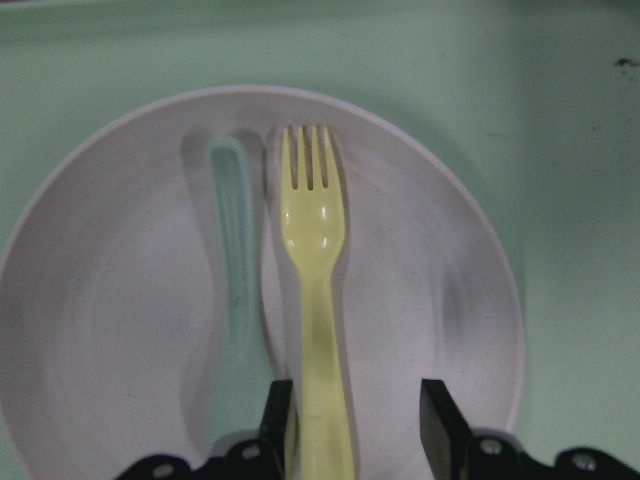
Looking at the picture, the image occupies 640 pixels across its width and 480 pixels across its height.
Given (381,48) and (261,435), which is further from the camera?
(381,48)

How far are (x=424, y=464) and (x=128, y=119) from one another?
0.180 m

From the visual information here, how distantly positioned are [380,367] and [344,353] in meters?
0.016

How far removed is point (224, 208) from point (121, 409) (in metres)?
0.095

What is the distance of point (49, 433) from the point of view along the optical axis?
0.590ft

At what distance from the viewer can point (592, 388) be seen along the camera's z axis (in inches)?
7.78

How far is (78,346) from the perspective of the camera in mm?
188

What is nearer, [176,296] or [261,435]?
[261,435]

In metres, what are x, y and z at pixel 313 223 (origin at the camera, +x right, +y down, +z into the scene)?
(-0.003, -0.007, 0.177)

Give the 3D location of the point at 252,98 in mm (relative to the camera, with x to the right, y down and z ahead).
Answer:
(-25, -52, 167)

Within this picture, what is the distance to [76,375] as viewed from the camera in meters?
0.188

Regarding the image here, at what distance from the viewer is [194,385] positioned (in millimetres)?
192

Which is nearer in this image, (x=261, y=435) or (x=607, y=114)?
(x=261, y=435)

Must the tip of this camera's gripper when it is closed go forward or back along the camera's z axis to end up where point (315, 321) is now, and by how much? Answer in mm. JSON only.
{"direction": "forward", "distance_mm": 21}

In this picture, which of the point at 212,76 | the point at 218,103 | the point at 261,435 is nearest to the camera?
the point at 261,435

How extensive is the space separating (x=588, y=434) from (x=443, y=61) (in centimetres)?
17.0

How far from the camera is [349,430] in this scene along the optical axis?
0.642 ft

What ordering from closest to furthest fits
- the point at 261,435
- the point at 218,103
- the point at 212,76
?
the point at 261,435 → the point at 218,103 → the point at 212,76

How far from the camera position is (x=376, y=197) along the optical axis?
187mm

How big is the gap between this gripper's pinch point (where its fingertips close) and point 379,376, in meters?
0.036

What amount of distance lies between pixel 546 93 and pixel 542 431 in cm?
14.3

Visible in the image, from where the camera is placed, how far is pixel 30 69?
18.5cm

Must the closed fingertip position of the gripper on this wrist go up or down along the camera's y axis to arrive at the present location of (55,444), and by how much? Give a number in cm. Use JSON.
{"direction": "down", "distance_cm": 2.2}

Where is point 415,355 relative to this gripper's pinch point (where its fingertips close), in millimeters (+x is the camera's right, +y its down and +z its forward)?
(27, -10, 34)

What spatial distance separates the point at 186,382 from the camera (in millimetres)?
192

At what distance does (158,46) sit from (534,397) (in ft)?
0.700

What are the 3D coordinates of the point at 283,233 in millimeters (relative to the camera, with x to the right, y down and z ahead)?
(-15, -3, 179)
